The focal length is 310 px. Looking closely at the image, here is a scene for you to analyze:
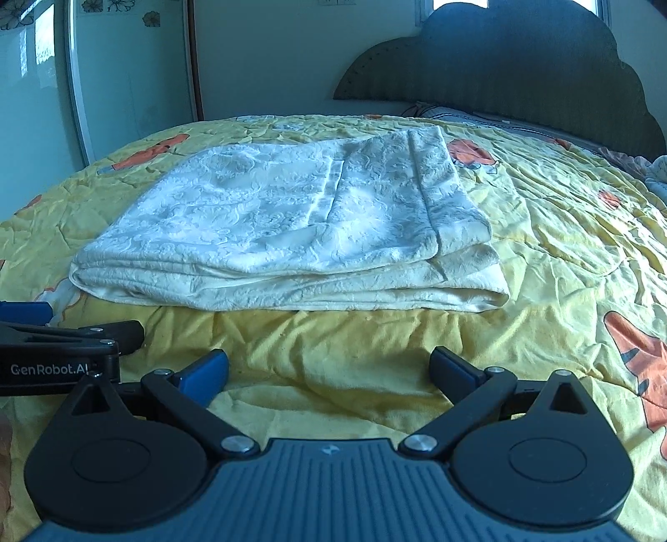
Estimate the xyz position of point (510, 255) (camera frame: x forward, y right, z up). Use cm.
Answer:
(20.8, 13.6, 1.9)

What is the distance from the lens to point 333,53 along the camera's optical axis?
3.770ft

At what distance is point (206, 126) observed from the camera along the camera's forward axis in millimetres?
646

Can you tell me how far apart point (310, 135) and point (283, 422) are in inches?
19.00

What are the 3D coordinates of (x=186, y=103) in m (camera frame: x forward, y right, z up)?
(1.285, -0.733, 0.902)

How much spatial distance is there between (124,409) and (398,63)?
1.49m

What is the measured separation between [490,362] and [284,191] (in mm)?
195

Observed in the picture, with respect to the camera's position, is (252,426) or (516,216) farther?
(516,216)

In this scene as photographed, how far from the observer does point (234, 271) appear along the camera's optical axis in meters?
0.15

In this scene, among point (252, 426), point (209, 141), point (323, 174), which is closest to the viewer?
point (252, 426)

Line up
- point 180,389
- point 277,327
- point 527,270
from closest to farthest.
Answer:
point 180,389 < point 277,327 < point 527,270

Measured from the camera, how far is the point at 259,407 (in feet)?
0.41

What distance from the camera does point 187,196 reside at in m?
0.23

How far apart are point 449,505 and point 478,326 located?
0.437 ft

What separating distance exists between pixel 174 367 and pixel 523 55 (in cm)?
164.1

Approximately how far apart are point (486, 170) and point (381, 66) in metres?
1.11

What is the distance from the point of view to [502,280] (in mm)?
162

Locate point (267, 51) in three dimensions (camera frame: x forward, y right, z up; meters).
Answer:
(1.174, -0.303, 1.092)

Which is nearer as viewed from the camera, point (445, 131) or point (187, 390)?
point (187, 390)

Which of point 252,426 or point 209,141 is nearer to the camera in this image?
point 252,426

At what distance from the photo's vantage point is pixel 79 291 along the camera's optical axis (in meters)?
0.18

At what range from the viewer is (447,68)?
3.529ft

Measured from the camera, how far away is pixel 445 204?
18.5 centimetres
